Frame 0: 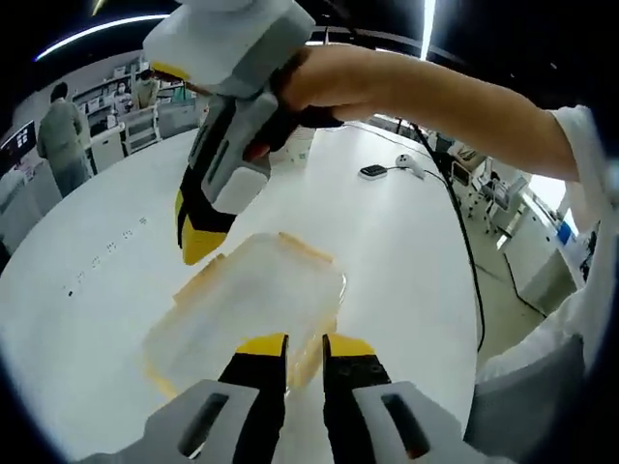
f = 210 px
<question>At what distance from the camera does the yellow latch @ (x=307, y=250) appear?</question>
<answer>301 millimeters.</answer>
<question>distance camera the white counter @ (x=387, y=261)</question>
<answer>303 millimeters.</answer>
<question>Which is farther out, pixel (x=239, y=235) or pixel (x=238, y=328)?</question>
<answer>Pixel (x=239, y=235).</answer>
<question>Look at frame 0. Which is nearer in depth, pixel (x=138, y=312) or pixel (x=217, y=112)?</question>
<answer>Pixel (x=217, y=112).</answer>
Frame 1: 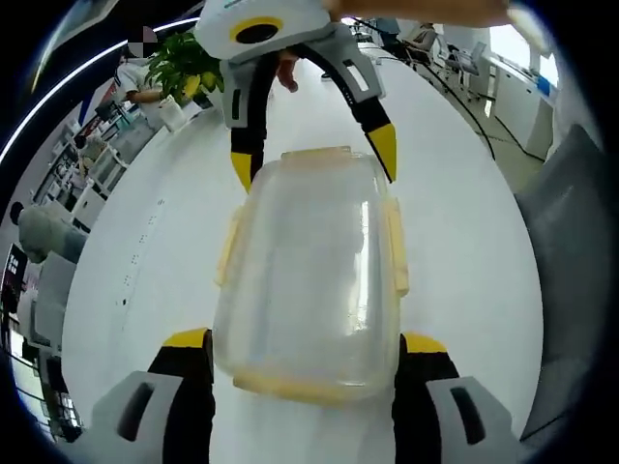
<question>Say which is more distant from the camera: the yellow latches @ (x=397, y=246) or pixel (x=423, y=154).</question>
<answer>Pixel (x=423, y=154).</answer>
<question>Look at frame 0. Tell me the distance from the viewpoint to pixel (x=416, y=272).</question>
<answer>293 millimeters.</answer>
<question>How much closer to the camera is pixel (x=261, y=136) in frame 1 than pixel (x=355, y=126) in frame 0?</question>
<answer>1075 millimeters.</answer>
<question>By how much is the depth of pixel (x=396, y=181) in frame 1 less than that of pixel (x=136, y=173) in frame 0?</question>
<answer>225 millimeters.</answer>
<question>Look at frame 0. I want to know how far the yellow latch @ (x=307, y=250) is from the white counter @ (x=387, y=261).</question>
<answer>128 millimeters.</answer>
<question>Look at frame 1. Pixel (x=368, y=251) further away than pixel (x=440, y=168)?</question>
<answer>No.</answer>
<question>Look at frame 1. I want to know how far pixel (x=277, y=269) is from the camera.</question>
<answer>187 millimeters.</answer>
